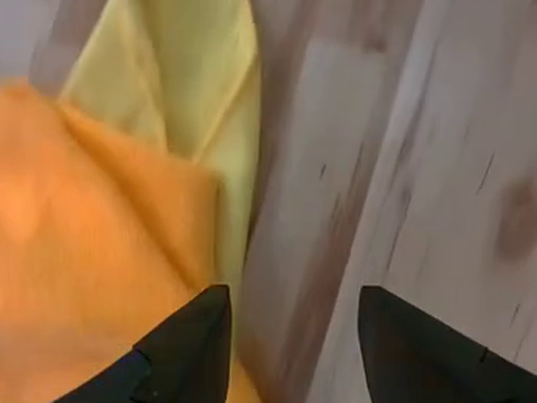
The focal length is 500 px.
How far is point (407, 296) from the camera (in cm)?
22.1
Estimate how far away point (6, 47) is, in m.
0.255
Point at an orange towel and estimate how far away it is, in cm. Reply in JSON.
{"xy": [20, 258], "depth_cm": 20.3}
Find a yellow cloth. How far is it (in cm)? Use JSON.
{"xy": [182, 56], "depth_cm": 23.3}
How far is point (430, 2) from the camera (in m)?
0.223
